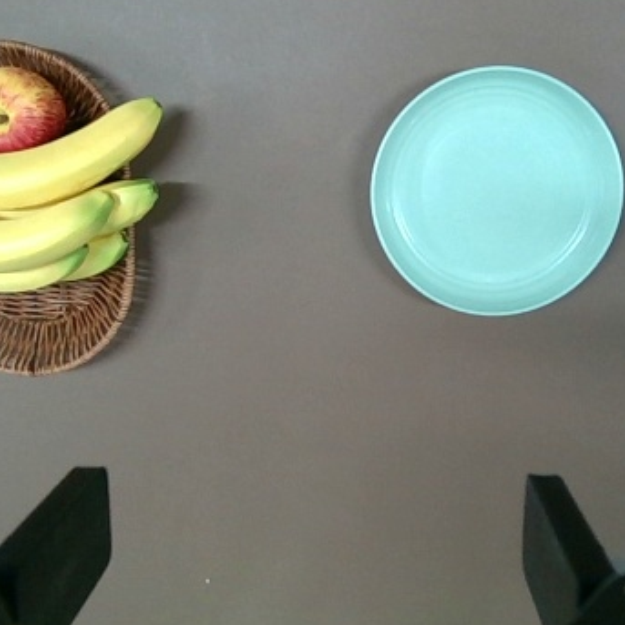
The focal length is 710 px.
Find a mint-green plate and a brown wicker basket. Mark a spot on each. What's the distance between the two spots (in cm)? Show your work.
Mint-green plate: at (496, 188), depth ≈ 57.8 cm
Brown wicker basket: at (42, 330), depth ≈ 62.0 cm
Offset in the image plane ≈ 41.0 cm
Depth offset = 62.0 - 57.8 = 4.2 cm
Distance = √(offset in the image plane² + depth offset²) = √(41.0² + 4.2²) = 41.2 cm
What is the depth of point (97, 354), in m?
0.64
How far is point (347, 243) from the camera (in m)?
0.60
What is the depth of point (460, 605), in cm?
65.9
